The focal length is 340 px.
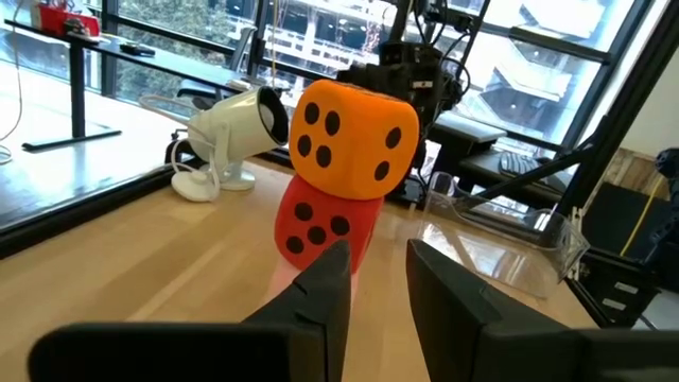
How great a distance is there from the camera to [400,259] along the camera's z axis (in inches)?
18.57

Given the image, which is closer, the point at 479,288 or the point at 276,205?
the point at 479,288

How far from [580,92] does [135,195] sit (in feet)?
9.687

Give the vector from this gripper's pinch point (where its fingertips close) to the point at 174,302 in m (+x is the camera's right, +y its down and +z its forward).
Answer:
(-0.158, 0.076, 0.190)

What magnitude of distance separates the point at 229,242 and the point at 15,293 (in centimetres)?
18.4

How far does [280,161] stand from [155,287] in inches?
15.45

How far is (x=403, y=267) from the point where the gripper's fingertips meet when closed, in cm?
36.0

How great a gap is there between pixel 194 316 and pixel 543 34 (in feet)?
9.479

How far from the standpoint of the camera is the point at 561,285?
532 mm

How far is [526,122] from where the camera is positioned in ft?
8.494

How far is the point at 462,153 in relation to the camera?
1.054 metres

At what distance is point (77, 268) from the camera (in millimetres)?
303

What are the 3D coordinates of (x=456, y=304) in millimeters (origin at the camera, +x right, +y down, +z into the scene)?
(23, 22, 68)

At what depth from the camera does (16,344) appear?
0.232m

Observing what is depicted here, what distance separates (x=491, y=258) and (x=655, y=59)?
0.411 metres

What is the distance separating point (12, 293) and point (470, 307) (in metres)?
0.350

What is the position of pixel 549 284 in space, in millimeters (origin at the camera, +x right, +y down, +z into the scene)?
(318, 138, 523)

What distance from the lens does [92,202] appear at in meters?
0.383

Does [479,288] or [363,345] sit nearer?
[479,288]

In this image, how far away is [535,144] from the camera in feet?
8.446

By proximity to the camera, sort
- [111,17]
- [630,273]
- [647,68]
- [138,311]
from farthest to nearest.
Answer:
[111,17] → [630,273] → [647,68] → [138,311]

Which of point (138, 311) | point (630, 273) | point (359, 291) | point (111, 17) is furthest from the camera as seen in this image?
point (111, 17)

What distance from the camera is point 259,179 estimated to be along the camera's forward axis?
1.886 feet

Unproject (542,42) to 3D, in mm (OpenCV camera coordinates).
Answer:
(1413, -1074, 2396)

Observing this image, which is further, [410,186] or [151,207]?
[410,186]

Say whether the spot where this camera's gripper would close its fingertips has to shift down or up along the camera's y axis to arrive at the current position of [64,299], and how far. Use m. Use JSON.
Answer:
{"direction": "down", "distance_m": 0.065}

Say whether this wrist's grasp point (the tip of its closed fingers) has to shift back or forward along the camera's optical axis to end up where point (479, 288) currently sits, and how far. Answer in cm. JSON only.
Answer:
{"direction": "back", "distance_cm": 3.7}
